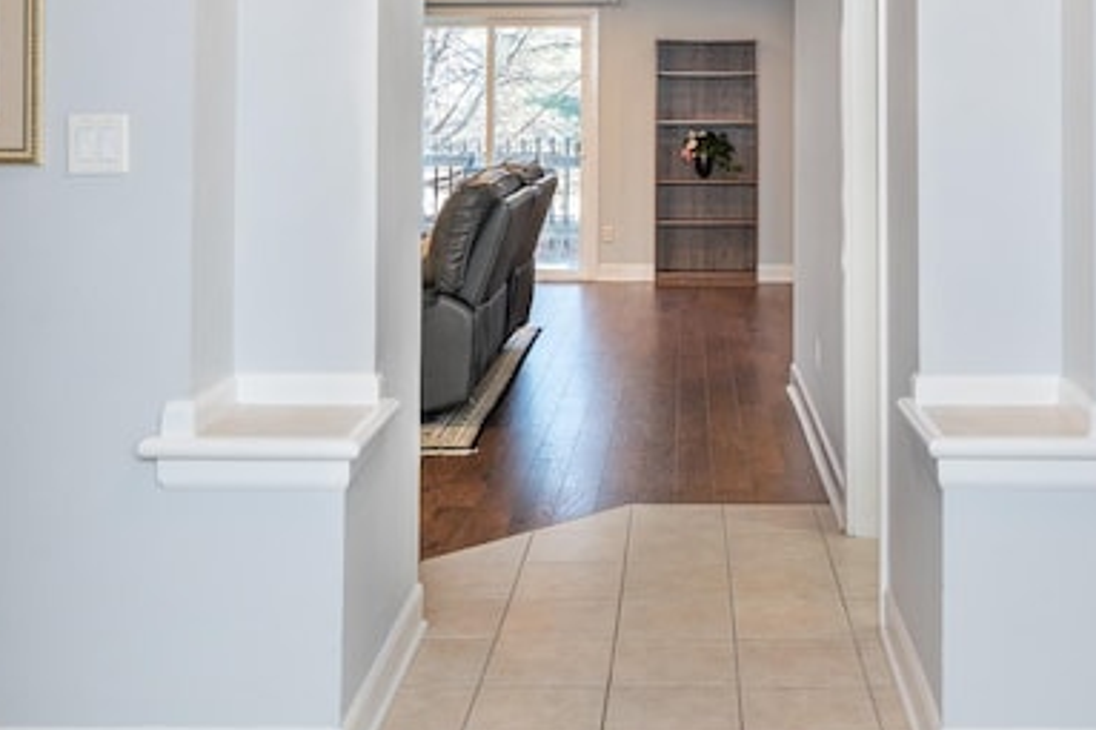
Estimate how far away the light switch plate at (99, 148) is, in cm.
250.2
